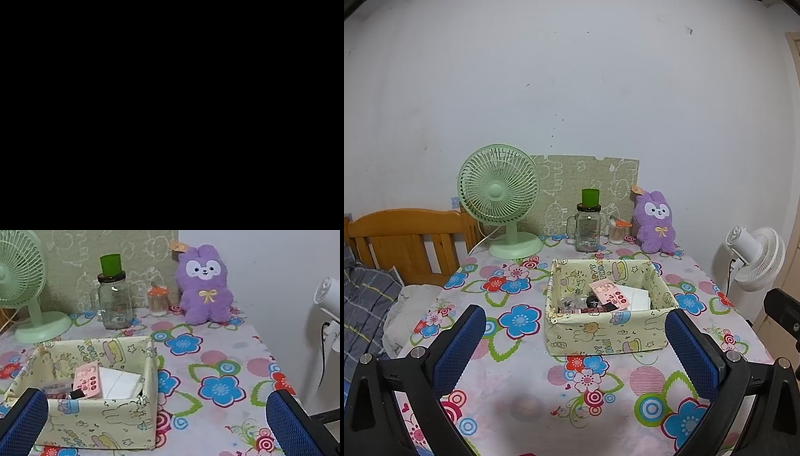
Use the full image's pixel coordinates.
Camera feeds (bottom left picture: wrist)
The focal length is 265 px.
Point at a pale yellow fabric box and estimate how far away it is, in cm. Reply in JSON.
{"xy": [98, 424], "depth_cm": 30.2}
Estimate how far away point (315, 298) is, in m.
0.688
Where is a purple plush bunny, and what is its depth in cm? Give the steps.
Pixel: (205, 286)
Edges: (179, 290), (227, 281)
Span in pixels = √((227 − 179)² + (290 − 281)²) = 49 px
Actual span ≈ 12.5 cm
Depth = focal length × actual span ÷ span in pixels = 265 × 12.5 ÷ 49 = 67.6 cm
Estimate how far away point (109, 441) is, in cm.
31.5
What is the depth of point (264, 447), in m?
0.304
